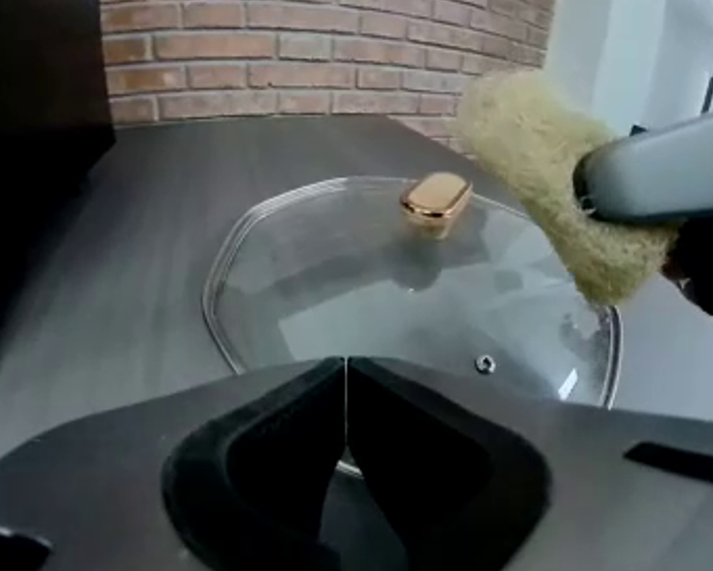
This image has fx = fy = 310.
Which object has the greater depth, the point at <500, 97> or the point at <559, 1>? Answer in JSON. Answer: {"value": "point at <559, 1>"}
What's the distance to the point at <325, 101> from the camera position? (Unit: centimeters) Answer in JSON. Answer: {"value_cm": 60.4}
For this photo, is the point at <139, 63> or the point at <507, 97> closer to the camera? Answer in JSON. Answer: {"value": "point at <507, 97>"}
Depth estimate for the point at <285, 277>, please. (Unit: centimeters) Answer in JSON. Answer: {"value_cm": 22.5}
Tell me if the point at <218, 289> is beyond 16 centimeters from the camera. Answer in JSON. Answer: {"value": true}
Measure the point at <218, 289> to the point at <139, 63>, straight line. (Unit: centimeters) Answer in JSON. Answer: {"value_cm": 54.4}
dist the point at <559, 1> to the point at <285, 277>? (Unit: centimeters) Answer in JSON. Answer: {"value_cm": 114.1}
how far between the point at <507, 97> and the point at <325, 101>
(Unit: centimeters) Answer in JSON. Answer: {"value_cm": 63.2}
